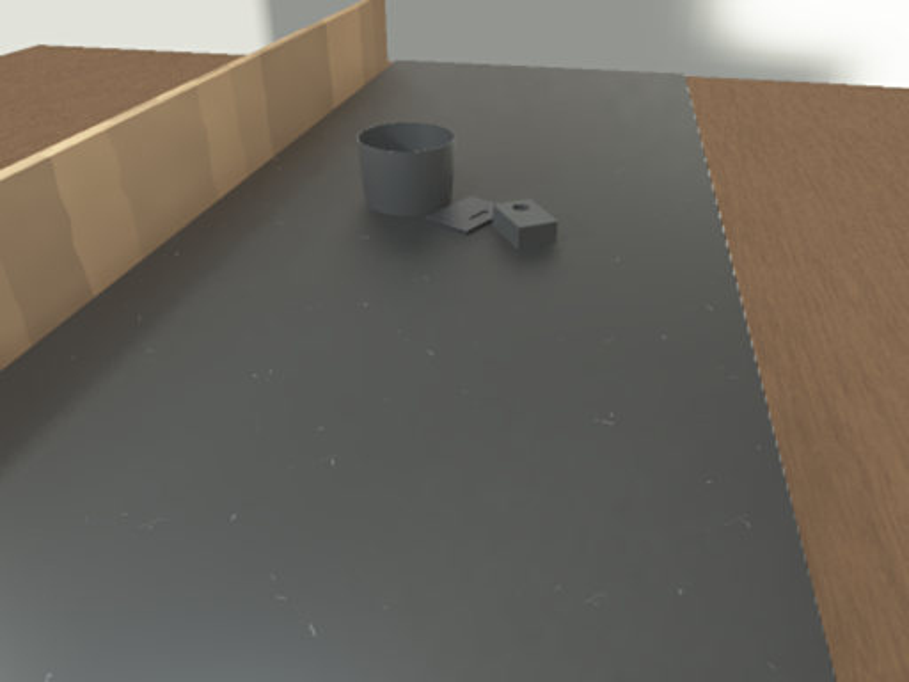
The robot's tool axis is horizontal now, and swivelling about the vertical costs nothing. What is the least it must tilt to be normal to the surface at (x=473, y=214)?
88°

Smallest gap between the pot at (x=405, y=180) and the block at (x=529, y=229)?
94mm

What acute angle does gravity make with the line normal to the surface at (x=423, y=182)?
87°

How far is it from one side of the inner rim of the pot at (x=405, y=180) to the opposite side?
143mm

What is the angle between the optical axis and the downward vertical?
57°

